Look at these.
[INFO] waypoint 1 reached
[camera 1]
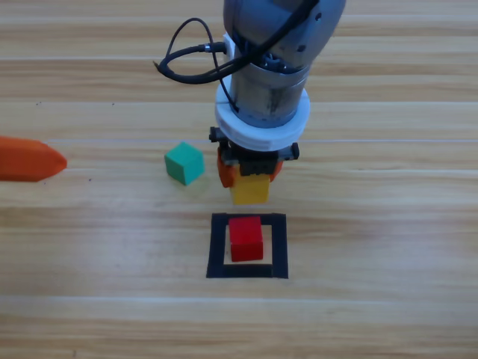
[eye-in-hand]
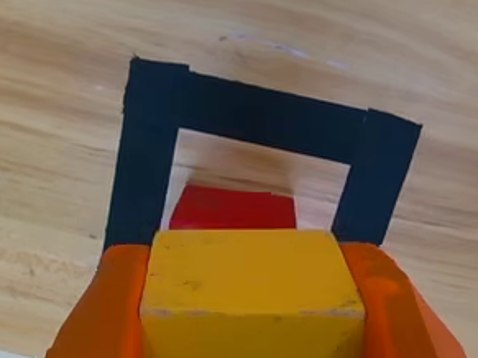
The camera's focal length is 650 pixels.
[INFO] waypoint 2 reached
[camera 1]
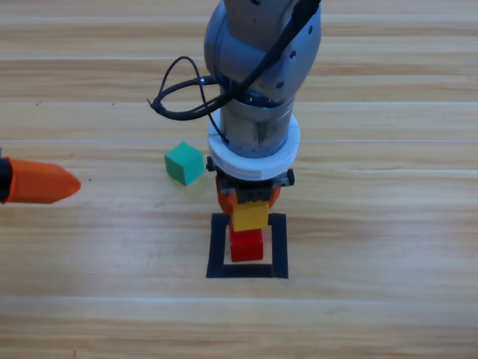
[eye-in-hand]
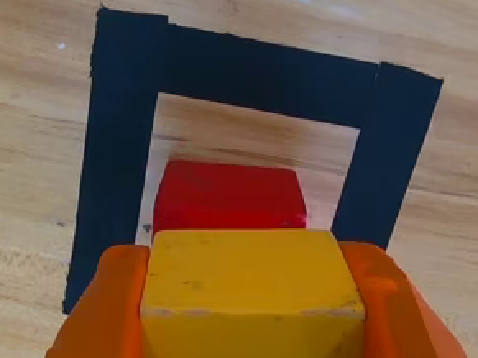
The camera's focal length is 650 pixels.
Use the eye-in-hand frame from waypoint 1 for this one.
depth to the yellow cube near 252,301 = 11.1 centimetres
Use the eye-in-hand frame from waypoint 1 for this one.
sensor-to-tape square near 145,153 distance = 23.3 centimetres
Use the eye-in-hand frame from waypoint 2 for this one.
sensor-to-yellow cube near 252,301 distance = 11.1 centimetres
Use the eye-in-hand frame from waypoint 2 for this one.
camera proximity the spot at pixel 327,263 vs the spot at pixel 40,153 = the spot at pixel 327,263
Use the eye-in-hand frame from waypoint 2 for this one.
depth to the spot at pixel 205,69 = 19.3 centimetres
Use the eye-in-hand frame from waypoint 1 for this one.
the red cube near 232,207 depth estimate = 21.6 centimetres
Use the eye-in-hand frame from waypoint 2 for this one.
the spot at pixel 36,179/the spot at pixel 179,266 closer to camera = the spot at pixel 179,266
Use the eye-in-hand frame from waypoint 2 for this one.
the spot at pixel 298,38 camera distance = 19.0 centimetres
